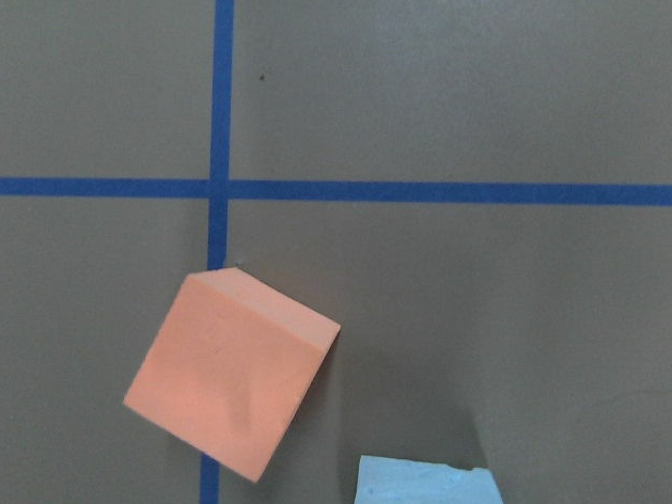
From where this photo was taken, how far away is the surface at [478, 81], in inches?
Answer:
9.3in
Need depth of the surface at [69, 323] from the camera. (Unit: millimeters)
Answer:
263mm
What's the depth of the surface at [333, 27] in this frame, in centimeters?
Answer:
24.4cm
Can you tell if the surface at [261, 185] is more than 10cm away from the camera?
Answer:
Yes
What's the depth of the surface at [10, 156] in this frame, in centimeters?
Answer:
26.6cm
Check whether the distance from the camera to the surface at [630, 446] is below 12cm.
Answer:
No
